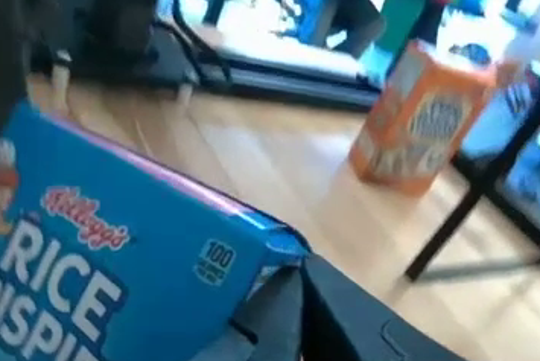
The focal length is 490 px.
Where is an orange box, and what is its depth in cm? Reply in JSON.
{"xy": [432, 102], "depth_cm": 41.3}
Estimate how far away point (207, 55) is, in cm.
47.8
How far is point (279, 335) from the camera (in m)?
0.068
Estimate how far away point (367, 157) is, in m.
0.448
